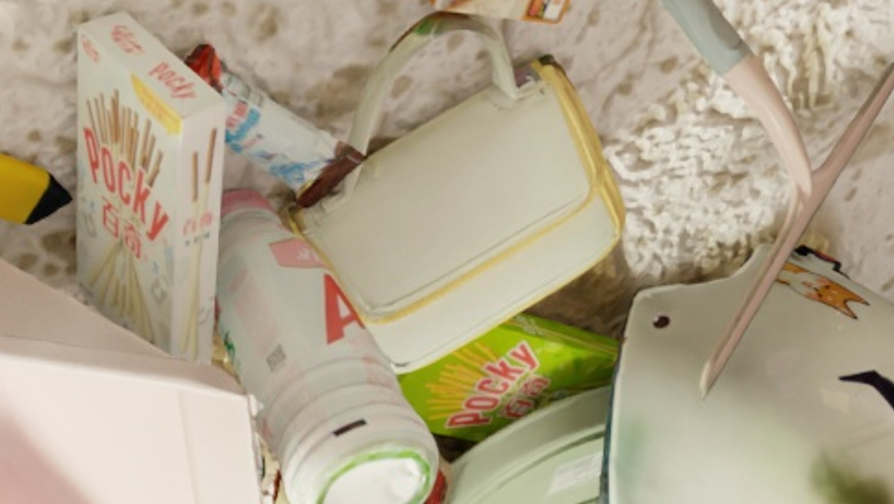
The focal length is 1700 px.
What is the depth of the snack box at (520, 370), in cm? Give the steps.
Opposite edges: (426, 422), (615, 339)
Actual size ≈ 12.2 cm
Size in pixels = √((615 - 426)² + (422 - 339)²) = 206 px
Depth = focal length · actual size / size in pixels = 1700 · 12.2 / 206 = 100.7 cm
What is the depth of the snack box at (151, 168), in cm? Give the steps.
Opposite edges: (151, 32), (146, 340)
Actual size ≈ 14.1 cm
Size in pixels = √((151 - 146)² + (340 - 32)²) = 308 px
Depth = focal length · actual size / size in pixels = 1700 · 14.1 / 308 = 77.8 cm
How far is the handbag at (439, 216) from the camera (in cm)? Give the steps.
Opposite edges: (327, 267), (576, 93)
Actual size ≈ 15.6 cm
Size in pixels = √((576 - 327)² + (267 - 93)²) = 304 px
Depth = focal length · actual size / size in pixels = 1700 · 15.6 / 304 = 87.2 cm
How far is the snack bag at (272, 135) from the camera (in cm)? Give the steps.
Opposite edges: (184, 59), (345, 176)
Actual size ≈ 9.4 cm
Size in pixels = √((345 - 184)² + (176 - 59)²) = 199 px
Depth = focal length · actual size / size in pixels = 1700 · 9.4 / 199 = 80.3 cm
